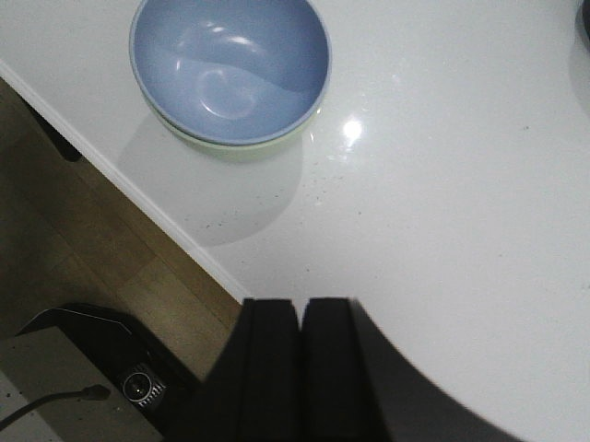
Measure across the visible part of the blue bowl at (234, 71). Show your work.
Actual size ≈ 13.1 cm
Opposite edges: (134, 73), (328, 73)
Apparent size = 328 - 134 = 194 px
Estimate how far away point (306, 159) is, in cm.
36.5
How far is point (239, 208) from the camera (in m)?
0.345
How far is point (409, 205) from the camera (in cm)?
35.8
